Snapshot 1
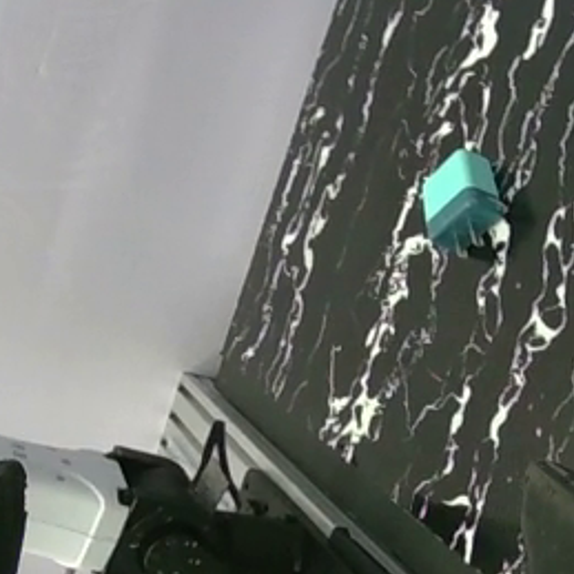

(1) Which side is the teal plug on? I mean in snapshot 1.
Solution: Right
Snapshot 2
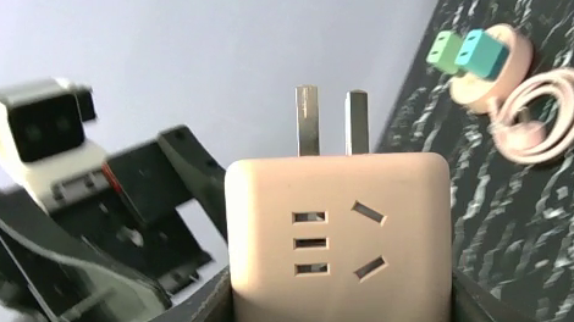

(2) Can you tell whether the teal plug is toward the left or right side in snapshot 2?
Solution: Right
